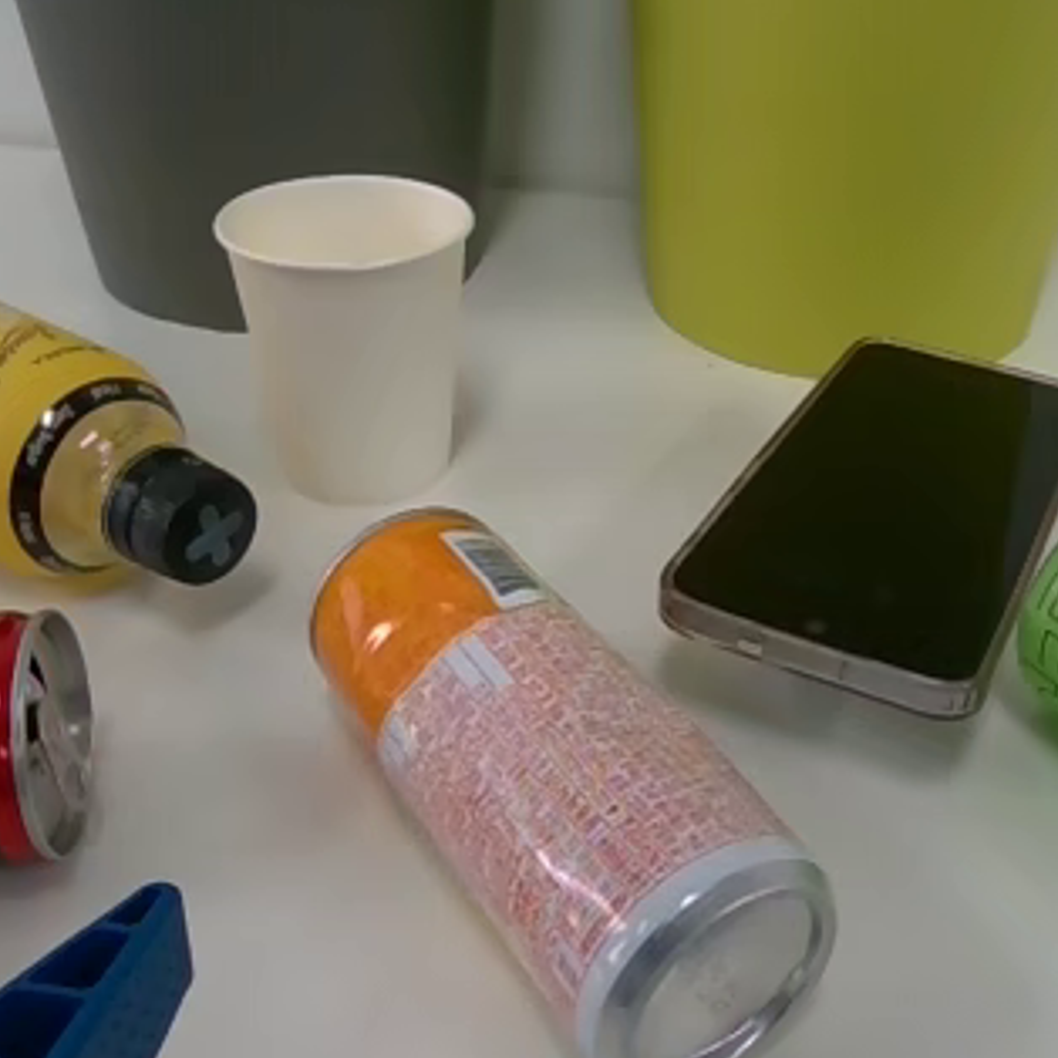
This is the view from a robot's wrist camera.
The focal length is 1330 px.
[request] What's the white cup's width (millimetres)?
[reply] 58 mm
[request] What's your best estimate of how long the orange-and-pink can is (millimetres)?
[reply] 139 mm
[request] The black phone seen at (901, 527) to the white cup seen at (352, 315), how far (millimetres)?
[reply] 157 mm
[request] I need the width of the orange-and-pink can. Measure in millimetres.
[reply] 52 mm
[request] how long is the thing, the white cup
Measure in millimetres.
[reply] 98 mm
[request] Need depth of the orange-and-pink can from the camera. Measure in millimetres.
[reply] 220 mm
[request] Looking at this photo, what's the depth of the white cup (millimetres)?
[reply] 357 mm
